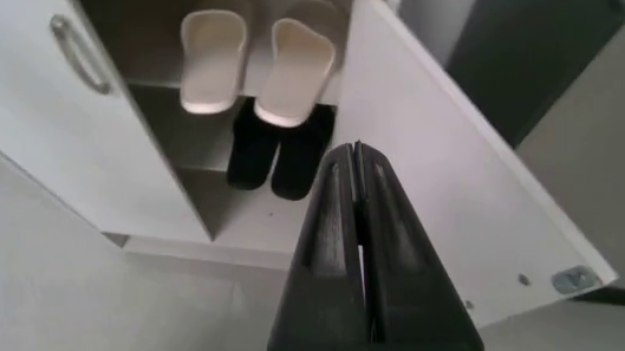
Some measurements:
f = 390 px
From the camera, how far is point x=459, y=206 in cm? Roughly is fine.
30
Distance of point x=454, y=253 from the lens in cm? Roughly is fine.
33
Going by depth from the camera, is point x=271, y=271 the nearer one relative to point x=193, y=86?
no
